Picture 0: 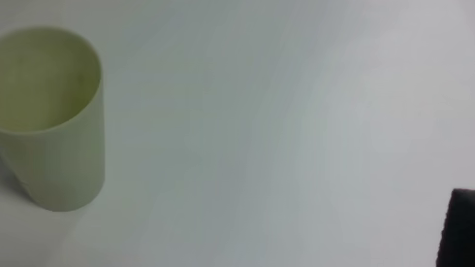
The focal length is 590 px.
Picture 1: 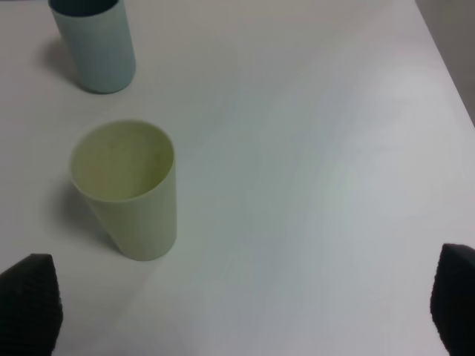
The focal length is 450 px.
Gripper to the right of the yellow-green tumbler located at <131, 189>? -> Yes
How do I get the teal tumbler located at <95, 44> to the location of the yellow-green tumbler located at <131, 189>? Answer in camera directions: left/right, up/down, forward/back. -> Right by 4.8 centimetres, down by 14.2 centimetres, back by 6.0 centimetres
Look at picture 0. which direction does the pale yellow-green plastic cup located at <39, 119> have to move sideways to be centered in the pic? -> Right
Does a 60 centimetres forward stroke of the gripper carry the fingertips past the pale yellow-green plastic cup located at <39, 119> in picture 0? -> Yes
